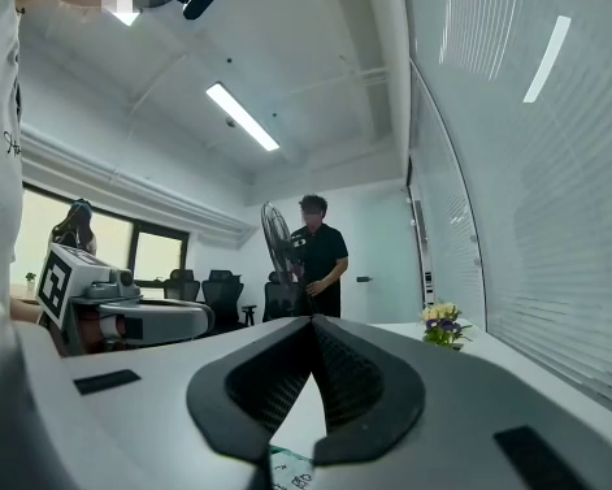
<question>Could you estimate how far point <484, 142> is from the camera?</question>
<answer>It's 0.459 metres away.</answer>
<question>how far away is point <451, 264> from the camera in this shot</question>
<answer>It's 1.042 metres away.</answer>
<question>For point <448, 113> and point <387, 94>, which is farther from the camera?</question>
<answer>That's point <387, 94>.</answer>
